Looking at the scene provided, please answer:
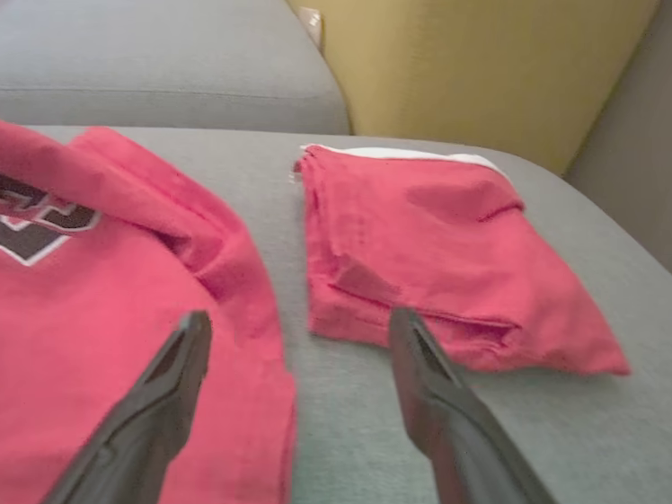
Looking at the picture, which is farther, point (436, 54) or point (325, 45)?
point (325, 45)

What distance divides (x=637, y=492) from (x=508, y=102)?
504 millimetres

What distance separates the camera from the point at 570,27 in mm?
547

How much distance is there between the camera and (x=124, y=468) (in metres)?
0.064

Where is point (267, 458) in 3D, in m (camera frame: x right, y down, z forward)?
(-0.024, 0.073, 0.150)

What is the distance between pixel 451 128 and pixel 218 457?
539 millimetres

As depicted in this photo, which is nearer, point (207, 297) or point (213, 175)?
point (207, 297)

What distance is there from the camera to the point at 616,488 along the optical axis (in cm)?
19.2

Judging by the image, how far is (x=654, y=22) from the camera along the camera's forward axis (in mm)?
583

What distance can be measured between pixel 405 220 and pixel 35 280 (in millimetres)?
181

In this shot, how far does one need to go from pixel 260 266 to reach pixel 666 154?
0.581m

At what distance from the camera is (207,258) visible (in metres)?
0.209

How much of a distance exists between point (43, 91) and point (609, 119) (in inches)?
28.98

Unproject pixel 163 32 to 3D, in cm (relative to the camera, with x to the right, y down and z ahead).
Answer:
(-24.9, -31.6, 63.8)

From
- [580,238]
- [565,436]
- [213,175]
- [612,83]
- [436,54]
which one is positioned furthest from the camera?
[612,83]

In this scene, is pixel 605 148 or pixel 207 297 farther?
pixel 605 148

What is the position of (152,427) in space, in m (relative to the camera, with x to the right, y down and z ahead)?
(-0.032, 0.031, 0.073)

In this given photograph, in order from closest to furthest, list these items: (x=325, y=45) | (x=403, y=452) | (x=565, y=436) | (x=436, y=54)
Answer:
(x=403, y=452) → (x=565, y=436) → (x=436, y=54) → (x=325, y=45)

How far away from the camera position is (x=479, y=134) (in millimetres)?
614

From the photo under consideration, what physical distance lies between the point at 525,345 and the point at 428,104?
443 mm

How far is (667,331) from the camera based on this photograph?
0.284 meters

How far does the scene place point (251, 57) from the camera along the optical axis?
641 millimetres

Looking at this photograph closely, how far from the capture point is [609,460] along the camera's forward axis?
202mm
